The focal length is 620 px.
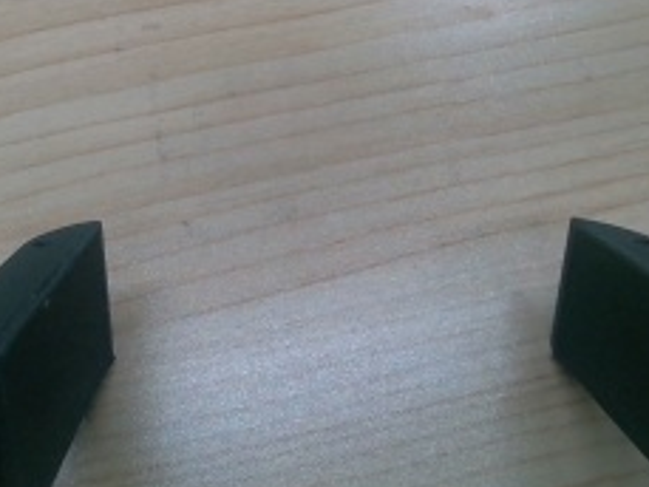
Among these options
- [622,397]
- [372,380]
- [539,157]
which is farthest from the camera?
[539,157]

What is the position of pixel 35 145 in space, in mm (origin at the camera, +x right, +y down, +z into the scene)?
(-61, -20, 123)

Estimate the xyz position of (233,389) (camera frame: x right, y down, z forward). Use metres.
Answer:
(-0.016, 0.025, 0.106)

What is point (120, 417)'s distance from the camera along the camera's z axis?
10.2 cm

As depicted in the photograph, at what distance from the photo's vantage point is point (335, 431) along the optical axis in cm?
10.4

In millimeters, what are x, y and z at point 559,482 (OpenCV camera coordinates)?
(38, 39, 104)

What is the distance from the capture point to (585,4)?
0.152 m

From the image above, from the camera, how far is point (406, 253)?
12.0 centimetres

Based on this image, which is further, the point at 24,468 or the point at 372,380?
the point at 372,380

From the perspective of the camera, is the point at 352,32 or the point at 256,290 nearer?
the point at 256,290

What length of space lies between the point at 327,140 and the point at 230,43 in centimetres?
3.4

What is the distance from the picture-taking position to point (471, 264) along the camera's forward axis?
0.120 meters

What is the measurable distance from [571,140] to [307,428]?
82 millimetres

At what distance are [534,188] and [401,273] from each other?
34 mm

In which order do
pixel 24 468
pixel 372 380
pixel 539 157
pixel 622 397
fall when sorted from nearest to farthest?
pixel 24 468 < pixel 622 397 < pixel 372 380 < pixel 539 157

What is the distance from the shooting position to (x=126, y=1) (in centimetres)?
14.2

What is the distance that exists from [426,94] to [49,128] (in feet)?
0.268

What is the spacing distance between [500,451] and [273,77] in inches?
3.42

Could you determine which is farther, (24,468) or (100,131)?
(100,131)

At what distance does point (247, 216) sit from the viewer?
4.73 inches

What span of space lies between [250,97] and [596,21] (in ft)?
0.277

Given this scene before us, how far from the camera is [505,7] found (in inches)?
5.90

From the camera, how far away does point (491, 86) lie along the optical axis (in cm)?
13.9
